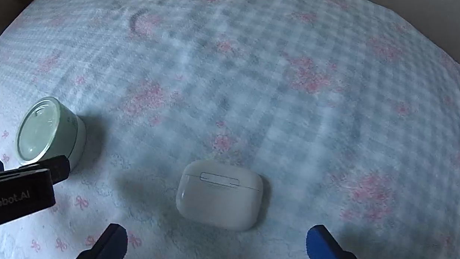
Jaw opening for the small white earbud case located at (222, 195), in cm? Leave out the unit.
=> 5.7
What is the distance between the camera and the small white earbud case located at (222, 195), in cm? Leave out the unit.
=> 15.0
